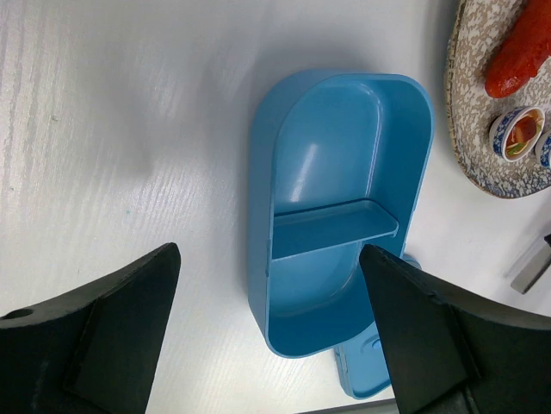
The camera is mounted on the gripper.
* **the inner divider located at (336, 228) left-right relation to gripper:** right
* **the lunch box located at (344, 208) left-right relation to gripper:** right
